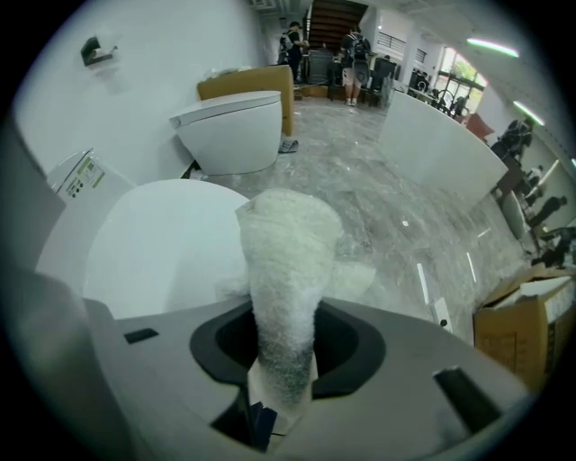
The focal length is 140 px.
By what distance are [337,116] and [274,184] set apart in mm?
1833

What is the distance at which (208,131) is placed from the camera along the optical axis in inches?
24.76

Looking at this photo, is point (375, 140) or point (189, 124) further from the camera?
point (375, 140)

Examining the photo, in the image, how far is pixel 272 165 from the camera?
0.974m

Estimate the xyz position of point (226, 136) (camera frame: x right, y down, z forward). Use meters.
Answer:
(-0.364, -0.529, 0.674)

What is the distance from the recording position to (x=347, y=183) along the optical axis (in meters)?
0.836

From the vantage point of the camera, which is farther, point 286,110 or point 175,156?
point 286,110

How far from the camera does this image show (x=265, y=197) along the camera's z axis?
0.096 metres

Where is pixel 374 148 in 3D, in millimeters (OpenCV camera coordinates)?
(881, -792, 1126)

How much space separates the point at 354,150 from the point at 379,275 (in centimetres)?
108.6

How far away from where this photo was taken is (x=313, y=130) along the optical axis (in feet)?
4.385

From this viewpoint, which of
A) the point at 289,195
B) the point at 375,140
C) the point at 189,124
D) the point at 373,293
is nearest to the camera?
the point at 289,195

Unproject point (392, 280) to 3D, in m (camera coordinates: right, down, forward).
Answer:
(0.472, 0.245, 0.496)

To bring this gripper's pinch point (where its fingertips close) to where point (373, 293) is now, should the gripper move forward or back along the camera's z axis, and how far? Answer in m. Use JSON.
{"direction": "forward", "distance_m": 0.375}

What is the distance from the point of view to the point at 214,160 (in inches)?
32.82

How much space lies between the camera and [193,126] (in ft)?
1.943

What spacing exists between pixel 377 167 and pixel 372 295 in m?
0.980

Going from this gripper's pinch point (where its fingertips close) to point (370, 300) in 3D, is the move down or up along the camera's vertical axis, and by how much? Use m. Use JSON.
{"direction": "down", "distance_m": 0.253}

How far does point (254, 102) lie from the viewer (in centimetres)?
53.0

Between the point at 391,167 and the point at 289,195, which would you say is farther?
the point at 391,167

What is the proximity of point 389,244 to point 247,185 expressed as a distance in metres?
0.903

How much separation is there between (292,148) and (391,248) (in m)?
1.048

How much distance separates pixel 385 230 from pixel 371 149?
0.964 metres

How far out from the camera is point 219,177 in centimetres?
94.2

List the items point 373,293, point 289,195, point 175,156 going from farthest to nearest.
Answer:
point 175,156, point 373,293, point 289,195

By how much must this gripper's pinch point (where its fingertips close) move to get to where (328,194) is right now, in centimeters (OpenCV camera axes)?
(25.3, -24.0, 67.8)

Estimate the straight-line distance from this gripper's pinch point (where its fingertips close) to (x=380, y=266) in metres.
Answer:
0.622
